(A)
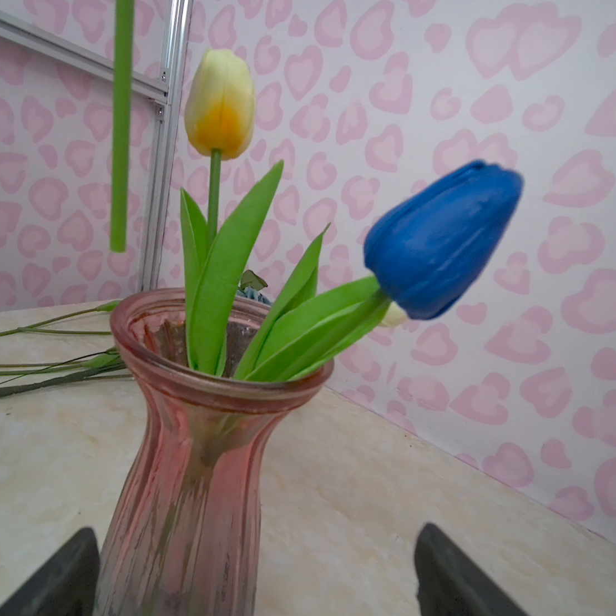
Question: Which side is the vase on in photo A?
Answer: left

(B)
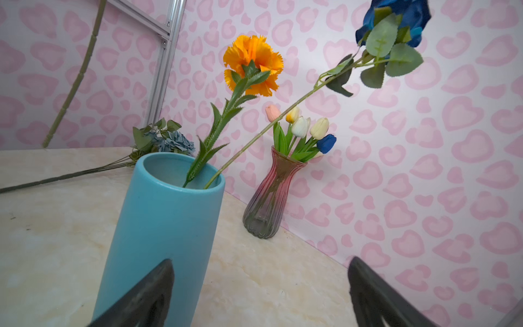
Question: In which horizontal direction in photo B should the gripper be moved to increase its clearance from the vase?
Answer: right

